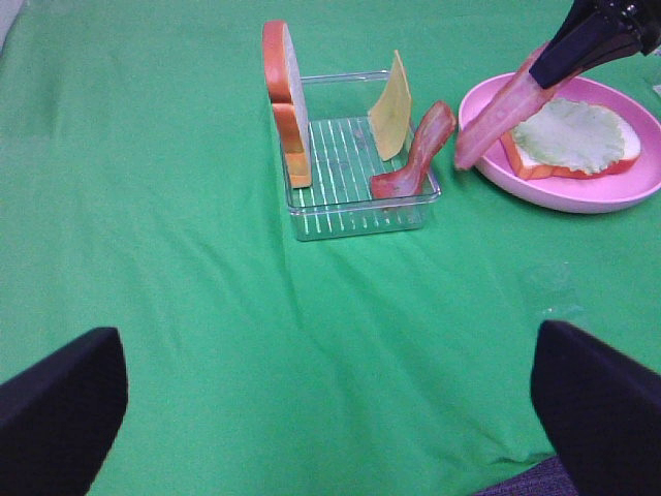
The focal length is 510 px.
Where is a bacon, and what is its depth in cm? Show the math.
Position in the image: (522, 97)
Edges: (494, 96), (519, 122)
Apparent size = sqrt((519 - 494)**2 + (122 - 96)**2) = 36 px
Actual size ~ 3.3 cm
Distance from the camera = focal length * actual size / apparent size = 510 * 3.3 / 36 = 46.8 cm
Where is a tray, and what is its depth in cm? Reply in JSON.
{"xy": [338, 207], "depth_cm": 43.8}
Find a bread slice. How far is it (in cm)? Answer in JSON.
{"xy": [281, 64], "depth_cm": 40.9}
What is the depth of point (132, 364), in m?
0.386
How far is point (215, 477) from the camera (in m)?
0.336
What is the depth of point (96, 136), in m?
0.553
